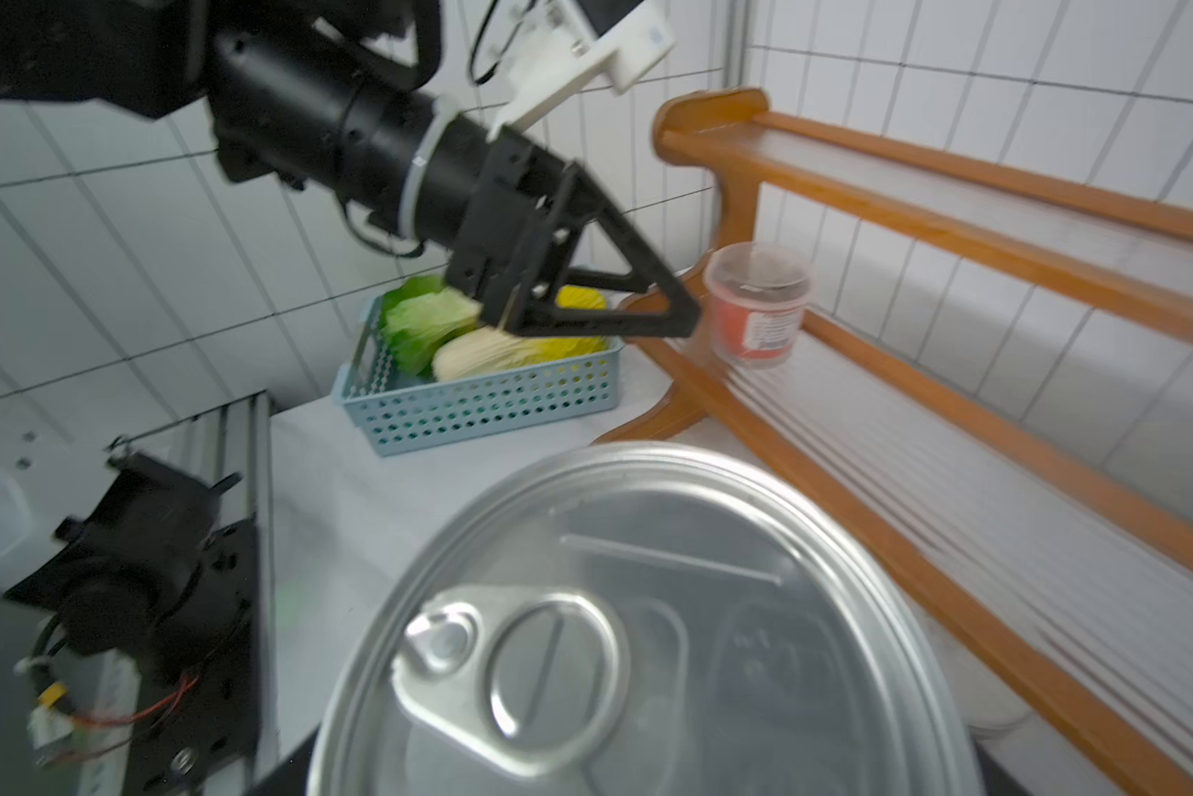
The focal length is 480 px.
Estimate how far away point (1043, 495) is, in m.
0.282
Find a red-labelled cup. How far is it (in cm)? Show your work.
Pixel: (756, 277)
Edge pixels: (758, 242), (758, 365)
Apparent size = 365 - 242 = 123 px
Physical size: about 8.9 cm
Distance from the camera = focal length * physical size / apparent size = 480 * 8.9 / 123 = 34.7 cm
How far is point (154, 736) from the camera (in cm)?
31.5
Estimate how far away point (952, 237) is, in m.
0.203
